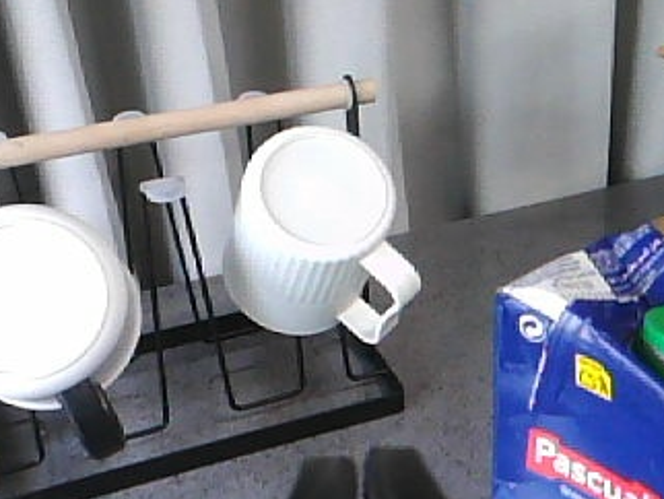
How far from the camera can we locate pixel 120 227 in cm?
69.3

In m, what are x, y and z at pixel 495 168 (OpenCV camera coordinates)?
(0.130, -0.064, 0.794)

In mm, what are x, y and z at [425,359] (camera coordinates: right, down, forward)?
(58, 68, 620)

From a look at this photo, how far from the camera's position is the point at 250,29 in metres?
0.714

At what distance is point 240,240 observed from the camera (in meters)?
0.502

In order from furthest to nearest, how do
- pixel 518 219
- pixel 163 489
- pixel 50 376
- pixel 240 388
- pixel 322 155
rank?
pixel 518 219 > pixel 240 388 > pixel 163 489 > pixel 322 155 > pixel 50 376

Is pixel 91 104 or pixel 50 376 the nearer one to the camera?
pixel 50 376

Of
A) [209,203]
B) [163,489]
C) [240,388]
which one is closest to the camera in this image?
[163,489]

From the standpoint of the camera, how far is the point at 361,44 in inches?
27.13

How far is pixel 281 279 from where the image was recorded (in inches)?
19.60

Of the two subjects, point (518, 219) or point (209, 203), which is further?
point (518, 219)

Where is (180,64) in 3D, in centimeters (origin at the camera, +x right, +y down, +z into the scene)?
(-9.8, -11.9, 66.2)

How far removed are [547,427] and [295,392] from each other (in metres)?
0.300

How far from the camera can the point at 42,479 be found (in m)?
0.544

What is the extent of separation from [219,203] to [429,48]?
7.75 inches

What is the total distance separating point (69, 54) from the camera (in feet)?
2.092

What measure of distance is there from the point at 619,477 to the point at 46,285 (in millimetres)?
266

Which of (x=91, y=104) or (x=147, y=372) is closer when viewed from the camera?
(x=147, y=372)

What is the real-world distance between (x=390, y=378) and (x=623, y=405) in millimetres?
314

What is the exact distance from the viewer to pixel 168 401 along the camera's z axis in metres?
0.597

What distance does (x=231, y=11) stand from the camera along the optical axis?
0.696 metres

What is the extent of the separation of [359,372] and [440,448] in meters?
0.081

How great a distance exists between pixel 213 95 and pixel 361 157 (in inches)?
8.34
